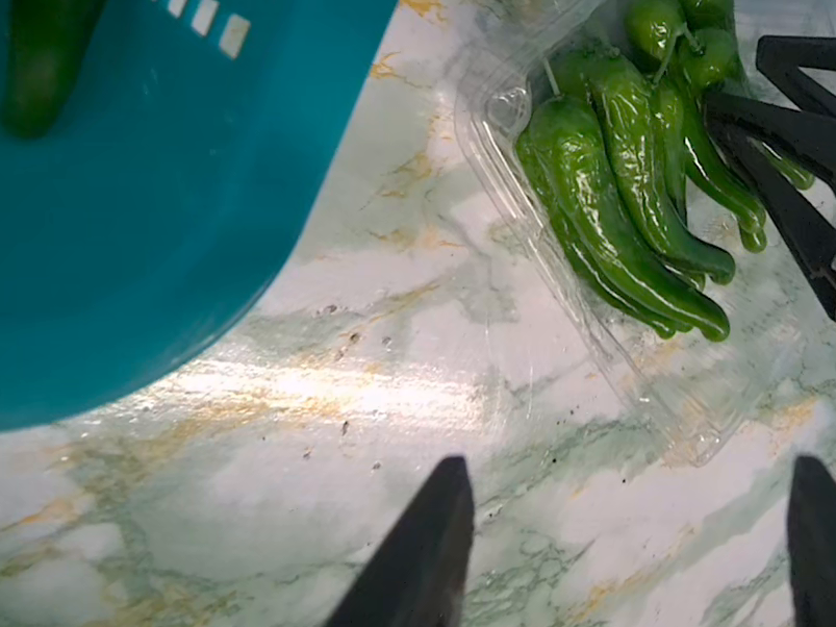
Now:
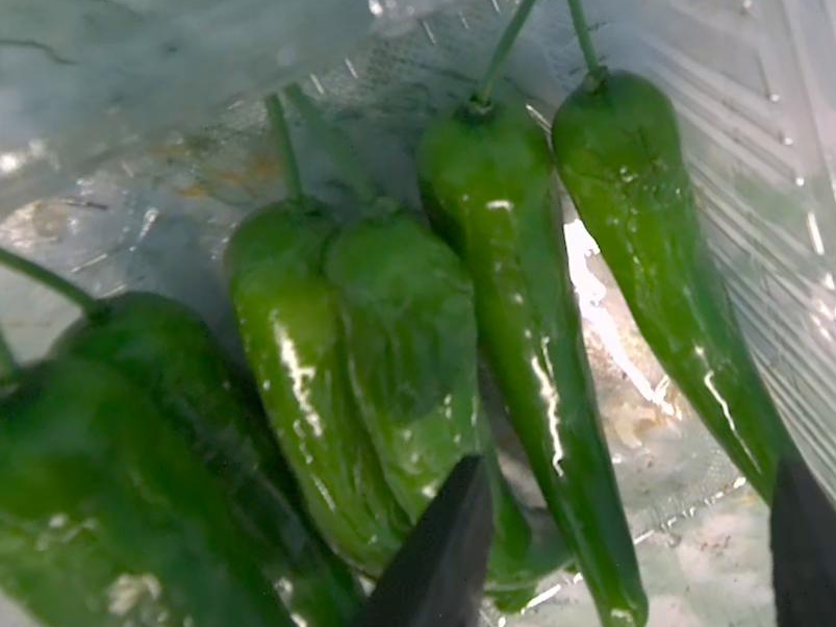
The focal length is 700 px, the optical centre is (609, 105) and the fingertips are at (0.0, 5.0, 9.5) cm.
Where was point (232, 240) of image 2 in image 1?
[551, 59]
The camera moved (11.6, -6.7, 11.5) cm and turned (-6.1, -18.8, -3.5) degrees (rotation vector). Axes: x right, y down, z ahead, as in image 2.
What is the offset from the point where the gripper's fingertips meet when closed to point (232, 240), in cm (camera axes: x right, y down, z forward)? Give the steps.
In image 1: (551, 59)
Lens distortion: small
With the camera's turn undone = (551, 59) rotated by (6.1, 18.8, 3.5) degrees = (791, -16)
Parallax in x = 791 - 232 = 559 px
Pixels from centre = 791 - 609 = 182 px
Depth = (focal length * move right - pixels from centre * move ahead) / parallax = (700 * 11.6 - 182 * 11.5) / 559 = (8120 - 2093) / 559 = 6027 / 559 = 10.8 cm
Right of the camera = (x - centre x) * depth / focal length = (232 - 609) * 10.8 / 700 = -5.8 cm
Down from the camera = (y - centre y) * depth / focal length = (240 - 105) * 10.8 / 700 = 2.1 cm
From the fingertips = (right, down, depth) - fingertips = (-5.8, 2.1, 10.8) - (0.0, 5.0, 9.5) = (-5.8, -2.9, 1.3) cm
Would closing now pinch that exact spot? no
